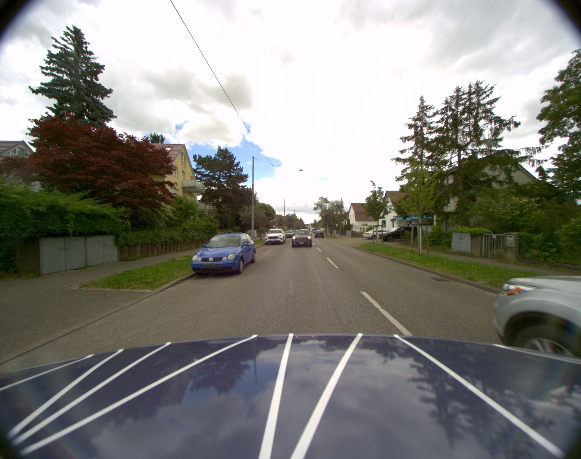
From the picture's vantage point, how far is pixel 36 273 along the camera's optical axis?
21.2 feet

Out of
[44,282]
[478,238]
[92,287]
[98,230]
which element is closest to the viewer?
[92,287]

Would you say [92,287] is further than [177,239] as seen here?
No

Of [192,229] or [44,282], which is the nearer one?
[44,282]

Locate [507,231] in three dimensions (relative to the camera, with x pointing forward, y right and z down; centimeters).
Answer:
(1057, 1117, 0)

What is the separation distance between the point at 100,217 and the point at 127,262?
8.71ft

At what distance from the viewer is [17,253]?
21.1 feet

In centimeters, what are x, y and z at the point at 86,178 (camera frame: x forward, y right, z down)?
(913, -919, -236)

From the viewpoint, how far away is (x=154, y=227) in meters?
14.3

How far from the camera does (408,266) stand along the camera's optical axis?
9.05 metres

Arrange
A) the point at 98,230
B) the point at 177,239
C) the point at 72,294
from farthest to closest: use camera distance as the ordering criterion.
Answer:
the point at 177,239 > the point at 98,230 > the point at 72,294

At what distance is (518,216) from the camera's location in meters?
9.96

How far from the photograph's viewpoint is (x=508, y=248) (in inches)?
349

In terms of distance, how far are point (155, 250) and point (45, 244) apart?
5.22 m

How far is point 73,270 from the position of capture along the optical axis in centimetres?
742

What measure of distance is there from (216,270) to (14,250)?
642 cm

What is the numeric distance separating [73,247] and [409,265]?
1340cm

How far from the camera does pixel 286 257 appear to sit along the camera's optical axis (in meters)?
12.3

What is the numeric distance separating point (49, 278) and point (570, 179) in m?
31.2

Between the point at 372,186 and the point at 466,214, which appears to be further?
the point at 466,214

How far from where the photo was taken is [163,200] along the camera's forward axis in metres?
11.4

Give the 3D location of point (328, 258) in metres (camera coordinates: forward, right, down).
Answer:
(11.94, 2.13, 1.53)

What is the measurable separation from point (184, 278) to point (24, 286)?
421 cm
